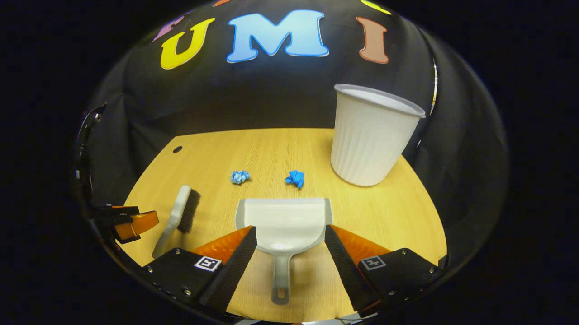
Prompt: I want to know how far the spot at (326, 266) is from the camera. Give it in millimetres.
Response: 191

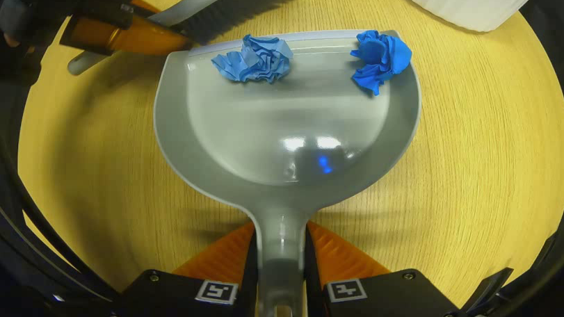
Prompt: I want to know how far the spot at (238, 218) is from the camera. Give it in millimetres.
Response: 154

